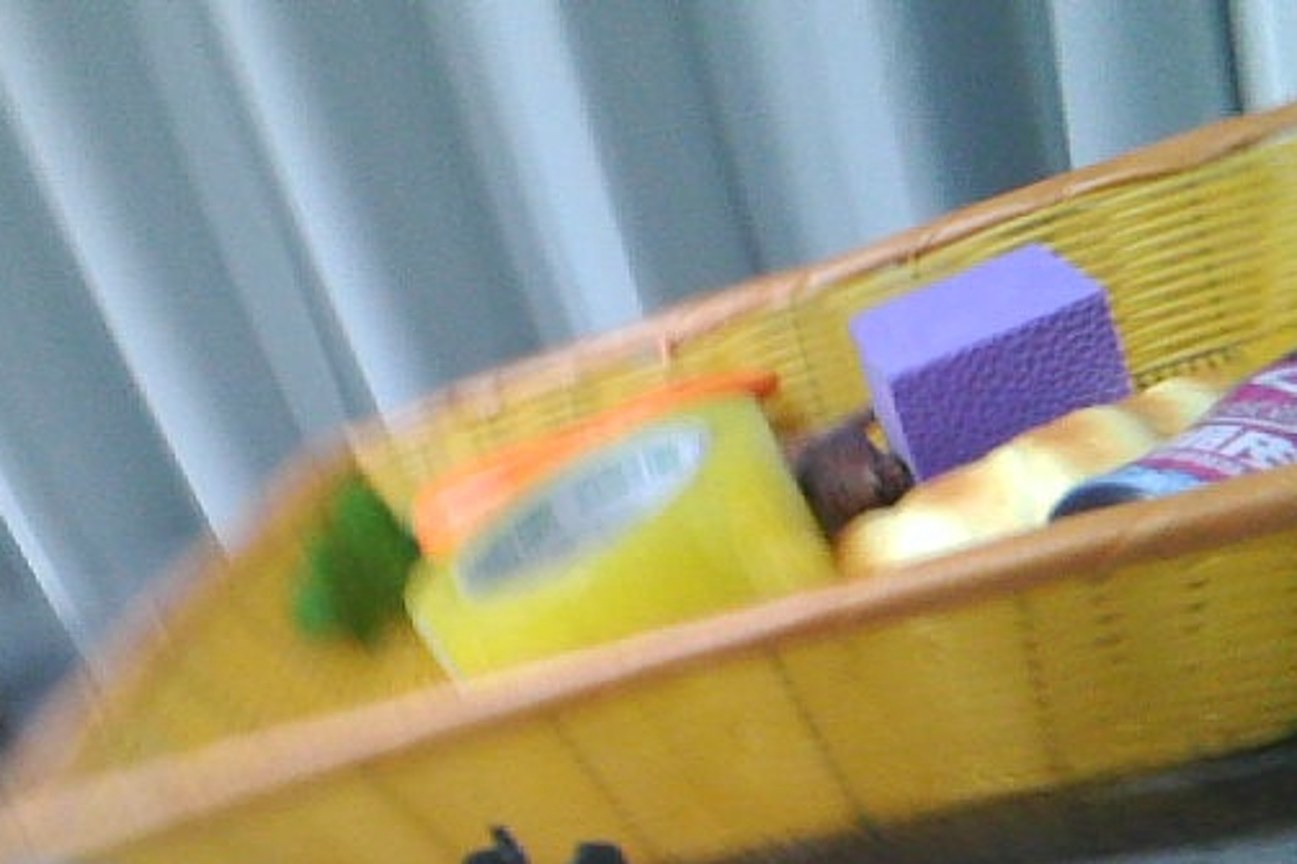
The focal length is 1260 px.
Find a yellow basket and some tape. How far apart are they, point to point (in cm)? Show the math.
Yellow basket: pixel (264, 772), depth ≈ 26.6 cm
Tape: pixel (676, 522), depth ≈ 31.4 cm
Difference across the image ≈ 10.8 cm
Depth difference = 31.4 - 26.6 = 4.8 cm
Distance = sqrt(difference across the image^2 + depth difference^2) = sqrt(10.8^2 + 4.8^2) = 11.8 cm
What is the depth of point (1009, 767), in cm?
25.2
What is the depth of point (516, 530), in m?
0.38
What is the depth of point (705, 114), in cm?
66.3
